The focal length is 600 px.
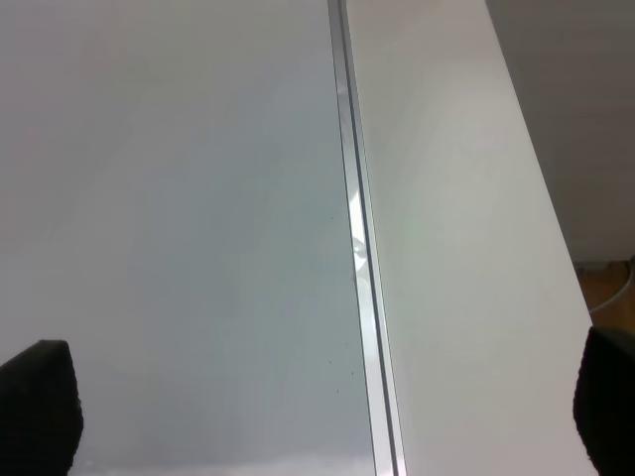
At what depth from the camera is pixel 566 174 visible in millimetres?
1070

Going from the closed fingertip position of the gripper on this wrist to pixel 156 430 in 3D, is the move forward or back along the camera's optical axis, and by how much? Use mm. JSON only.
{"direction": "forward", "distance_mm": 233}

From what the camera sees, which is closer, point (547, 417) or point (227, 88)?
point (547, 417)

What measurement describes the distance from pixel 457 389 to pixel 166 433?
0.592 feet

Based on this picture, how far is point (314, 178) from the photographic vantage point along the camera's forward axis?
47.6 centimetres

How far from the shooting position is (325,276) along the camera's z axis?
0.424 meters

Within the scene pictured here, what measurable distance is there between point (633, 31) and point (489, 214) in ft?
1.689

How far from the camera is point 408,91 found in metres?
0.547

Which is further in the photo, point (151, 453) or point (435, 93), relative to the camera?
point (435, 93)

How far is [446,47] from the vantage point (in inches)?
23.27

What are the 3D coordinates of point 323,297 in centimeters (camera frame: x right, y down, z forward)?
(0.6, 3.9, 41.3)

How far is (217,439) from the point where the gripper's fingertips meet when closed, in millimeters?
255

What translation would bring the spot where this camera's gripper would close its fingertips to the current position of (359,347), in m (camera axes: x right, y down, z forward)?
(0.025, 0.039, 0.273)

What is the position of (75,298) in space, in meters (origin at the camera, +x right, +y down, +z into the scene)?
(-0.159, 0.038, 0.401)

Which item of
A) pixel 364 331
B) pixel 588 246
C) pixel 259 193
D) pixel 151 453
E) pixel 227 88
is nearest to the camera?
pixel 151 453

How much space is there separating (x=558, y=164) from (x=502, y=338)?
0.734 m

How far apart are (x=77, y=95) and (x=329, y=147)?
220 mm

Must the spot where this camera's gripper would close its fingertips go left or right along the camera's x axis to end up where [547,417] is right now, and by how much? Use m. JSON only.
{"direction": "right", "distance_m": 0.138}

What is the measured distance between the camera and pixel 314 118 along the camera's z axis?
515 mm

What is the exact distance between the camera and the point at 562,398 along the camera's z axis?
381 millimetres

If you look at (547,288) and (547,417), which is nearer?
(547,417)

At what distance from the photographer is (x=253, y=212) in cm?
45.3

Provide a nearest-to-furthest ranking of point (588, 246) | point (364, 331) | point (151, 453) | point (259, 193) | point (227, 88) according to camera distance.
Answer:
1. point (151, 453)
2. point (364, 331)
3. point (259, 193)
4. point (227, 88)
5. point (588, 246)

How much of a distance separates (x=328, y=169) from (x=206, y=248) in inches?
4.77

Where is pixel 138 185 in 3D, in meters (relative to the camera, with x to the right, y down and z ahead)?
(-0.136, -0.043, 0.461)

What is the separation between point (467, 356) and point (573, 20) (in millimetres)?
589

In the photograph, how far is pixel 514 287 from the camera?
0.429 meters
